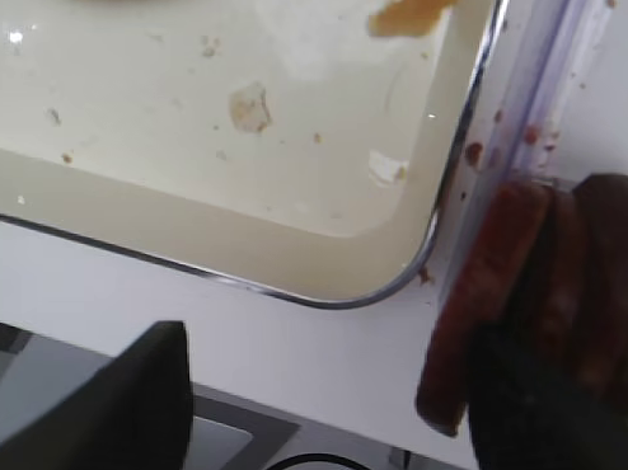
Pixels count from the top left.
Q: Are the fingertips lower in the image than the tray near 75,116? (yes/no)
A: yes
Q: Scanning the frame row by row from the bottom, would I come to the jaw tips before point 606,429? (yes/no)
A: no
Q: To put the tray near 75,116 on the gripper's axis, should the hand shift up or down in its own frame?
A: up
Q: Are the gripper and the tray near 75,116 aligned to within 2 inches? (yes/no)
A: no
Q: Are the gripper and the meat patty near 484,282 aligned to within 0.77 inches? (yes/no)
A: no
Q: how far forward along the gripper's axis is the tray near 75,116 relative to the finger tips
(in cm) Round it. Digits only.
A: 9
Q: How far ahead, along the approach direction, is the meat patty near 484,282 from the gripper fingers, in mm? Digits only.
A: 8
